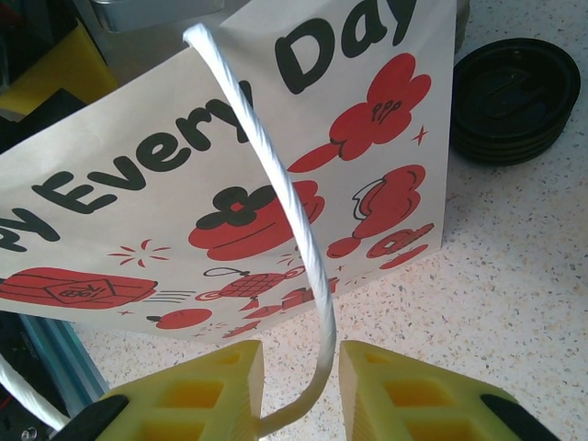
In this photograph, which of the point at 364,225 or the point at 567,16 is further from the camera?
the point at 567,16

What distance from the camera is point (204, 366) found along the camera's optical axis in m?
0.07

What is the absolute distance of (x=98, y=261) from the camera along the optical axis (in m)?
0.13

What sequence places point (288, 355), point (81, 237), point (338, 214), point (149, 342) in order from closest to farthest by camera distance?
1. point (81, 237)
2. point (338, 214)
3. point (288, 355)
4. point (149, 342)

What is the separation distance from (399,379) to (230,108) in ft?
0.24

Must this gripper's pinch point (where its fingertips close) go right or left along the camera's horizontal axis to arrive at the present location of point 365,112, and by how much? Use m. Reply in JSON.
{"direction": "right", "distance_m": 0.021}

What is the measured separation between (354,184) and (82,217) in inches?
3.88

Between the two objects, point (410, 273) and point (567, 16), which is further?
point (567, 16)

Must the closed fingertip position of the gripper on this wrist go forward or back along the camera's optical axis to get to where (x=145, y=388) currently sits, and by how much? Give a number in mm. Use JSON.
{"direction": "back", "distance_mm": 27}

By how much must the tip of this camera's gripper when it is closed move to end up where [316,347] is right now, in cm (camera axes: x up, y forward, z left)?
(-7.0, 21.1, -1.7)

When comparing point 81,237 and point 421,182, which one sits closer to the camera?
point 81,237

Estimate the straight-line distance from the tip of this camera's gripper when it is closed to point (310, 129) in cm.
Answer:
6.6

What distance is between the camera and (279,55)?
8.5 cm

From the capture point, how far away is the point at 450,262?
291mm

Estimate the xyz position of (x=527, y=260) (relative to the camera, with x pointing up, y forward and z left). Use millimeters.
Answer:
(-28, 273, -178)

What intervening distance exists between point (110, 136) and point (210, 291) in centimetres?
11.7

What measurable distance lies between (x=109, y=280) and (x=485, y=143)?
0.874 feet

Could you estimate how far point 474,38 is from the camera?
35.4cm

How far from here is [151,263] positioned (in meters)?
0.14

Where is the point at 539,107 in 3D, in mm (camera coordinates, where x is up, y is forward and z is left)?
(87, 267, -183)

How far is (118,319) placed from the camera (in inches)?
7.27

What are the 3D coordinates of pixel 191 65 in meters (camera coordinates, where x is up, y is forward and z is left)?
(0.034, 0.077, 0.022)

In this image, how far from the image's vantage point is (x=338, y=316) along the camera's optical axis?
30.7cm

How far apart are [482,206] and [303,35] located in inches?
10.46

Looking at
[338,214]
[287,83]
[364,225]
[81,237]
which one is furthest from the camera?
[364,225]

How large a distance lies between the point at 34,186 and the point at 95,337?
1.156 ft

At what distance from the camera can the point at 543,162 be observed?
0.29m
